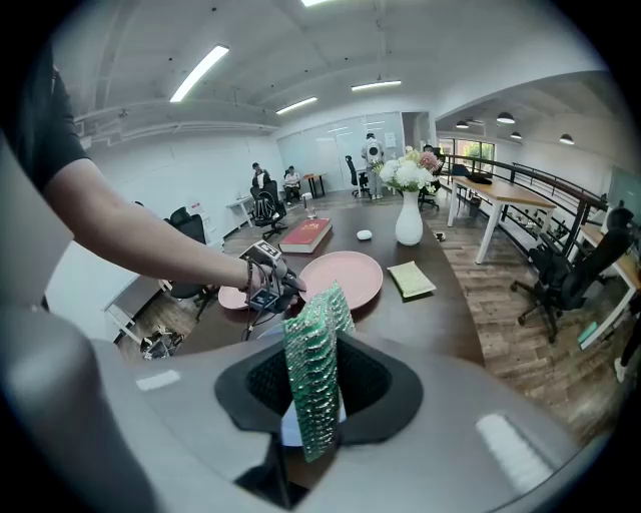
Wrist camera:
The range from the camera to the green sponge at column 312, row 377 is 0.06 metres.
In camera coordinates, the surface at column 288, row 212 has a depth of 3.87 metres.
The extra depth of the surface at column 328, row 177 over the surface at column 349, row 302 is 4.29 metres.
